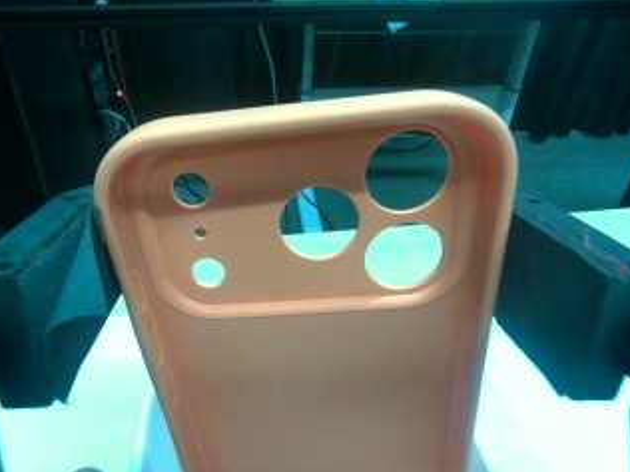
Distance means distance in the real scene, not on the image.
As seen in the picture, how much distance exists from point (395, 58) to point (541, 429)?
157.8cm

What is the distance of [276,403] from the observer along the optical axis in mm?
104

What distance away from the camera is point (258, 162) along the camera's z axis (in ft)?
0.275

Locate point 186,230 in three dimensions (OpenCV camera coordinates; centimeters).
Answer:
(-2.7, -0.1, 8.9)

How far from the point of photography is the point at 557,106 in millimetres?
2108

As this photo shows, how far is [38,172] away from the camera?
1.097 m

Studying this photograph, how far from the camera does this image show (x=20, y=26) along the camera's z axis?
78.3cm

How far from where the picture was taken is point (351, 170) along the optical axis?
0.086 metres

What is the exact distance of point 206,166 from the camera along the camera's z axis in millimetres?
84

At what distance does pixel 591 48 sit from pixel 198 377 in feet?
7.800

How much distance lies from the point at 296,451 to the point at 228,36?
144.7 cm

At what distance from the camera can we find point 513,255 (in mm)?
90

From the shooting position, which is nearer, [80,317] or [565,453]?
[80,317]

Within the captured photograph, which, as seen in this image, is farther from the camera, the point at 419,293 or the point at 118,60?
the point at 118,60

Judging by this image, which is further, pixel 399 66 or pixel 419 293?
pixel 399 66

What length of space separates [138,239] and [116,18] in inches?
35.83

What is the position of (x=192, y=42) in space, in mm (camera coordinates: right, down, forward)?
(-404, -636, 1390)
